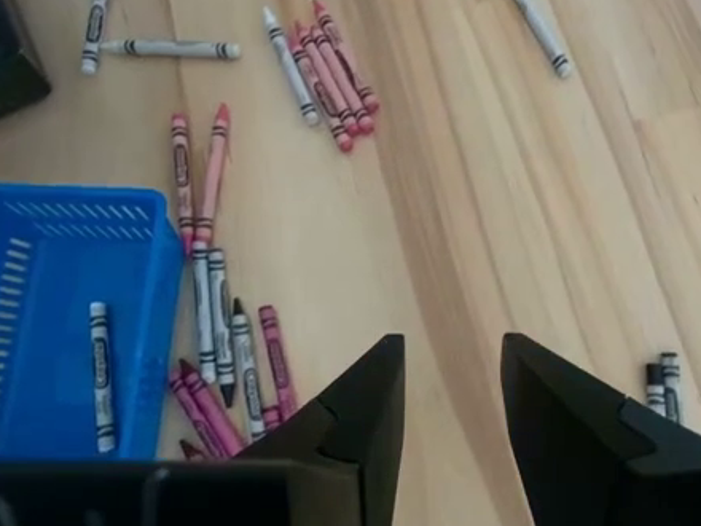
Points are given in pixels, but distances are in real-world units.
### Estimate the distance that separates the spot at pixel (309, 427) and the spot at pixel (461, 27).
About 342 millimetres

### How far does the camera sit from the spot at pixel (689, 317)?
About 284 millimetres

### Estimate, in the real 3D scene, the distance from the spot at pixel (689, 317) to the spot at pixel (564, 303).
About 74 millimetres

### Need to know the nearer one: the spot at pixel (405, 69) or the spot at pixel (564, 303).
The spot at pixel (564, 303)

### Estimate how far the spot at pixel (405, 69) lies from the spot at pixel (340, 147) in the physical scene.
About 72 millimetres

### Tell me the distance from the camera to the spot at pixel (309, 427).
About 66 millimetres

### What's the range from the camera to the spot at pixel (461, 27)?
About 345 millimetres

